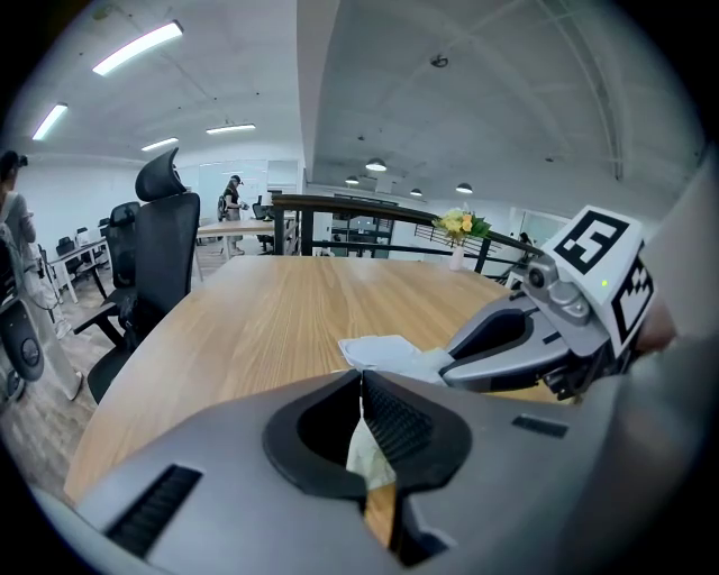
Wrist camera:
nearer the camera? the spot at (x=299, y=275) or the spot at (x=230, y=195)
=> the spot at (x=299, y=275)
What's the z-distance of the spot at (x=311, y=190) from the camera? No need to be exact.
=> 5.8 metres
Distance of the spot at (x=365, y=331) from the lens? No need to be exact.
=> 0.3 metres
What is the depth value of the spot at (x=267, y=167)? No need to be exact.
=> 4.0 metres
